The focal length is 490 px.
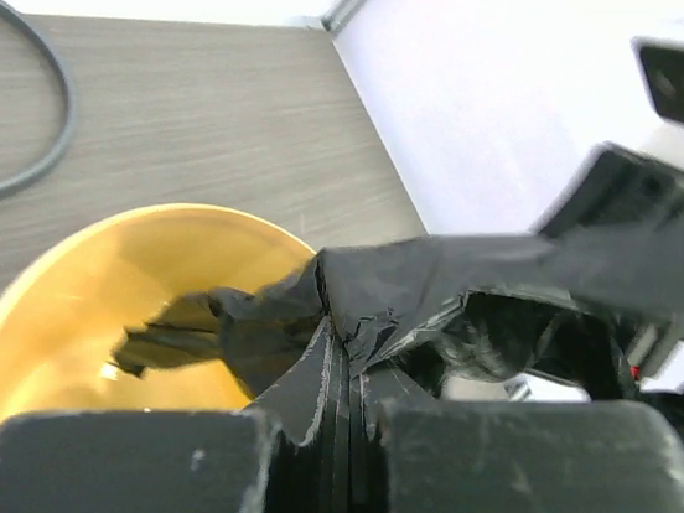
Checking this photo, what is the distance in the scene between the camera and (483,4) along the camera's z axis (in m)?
0.70

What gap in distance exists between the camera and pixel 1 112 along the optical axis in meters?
0.49

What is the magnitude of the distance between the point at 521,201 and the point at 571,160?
0.10 metres

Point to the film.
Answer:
[456, 279]

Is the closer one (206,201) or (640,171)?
(640,171)

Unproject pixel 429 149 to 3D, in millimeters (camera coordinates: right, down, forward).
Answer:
(150, -184, 835)

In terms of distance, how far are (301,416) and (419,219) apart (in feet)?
2.49

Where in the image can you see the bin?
(72,304)

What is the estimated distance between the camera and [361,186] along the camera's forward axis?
2.488ft

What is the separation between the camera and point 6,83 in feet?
1.64

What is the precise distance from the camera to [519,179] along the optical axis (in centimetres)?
74.2

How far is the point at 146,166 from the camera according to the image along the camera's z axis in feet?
1.83

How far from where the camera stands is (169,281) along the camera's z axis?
37.0 centimetres

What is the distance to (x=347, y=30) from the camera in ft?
2.88

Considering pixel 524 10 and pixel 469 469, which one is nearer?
pixel 469 469

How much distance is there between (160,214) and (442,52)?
24.55 inches

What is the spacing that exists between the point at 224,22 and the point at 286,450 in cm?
77.4

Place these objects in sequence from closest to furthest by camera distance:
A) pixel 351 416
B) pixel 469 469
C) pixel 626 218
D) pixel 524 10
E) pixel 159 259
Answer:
1. pixel 469 469
2. pixel 351 416
3. pixel 626 218
4. pixel 159 259
5. pixel 524 10

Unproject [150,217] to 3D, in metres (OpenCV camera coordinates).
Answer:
(-0.111, -0.023, 0.286)
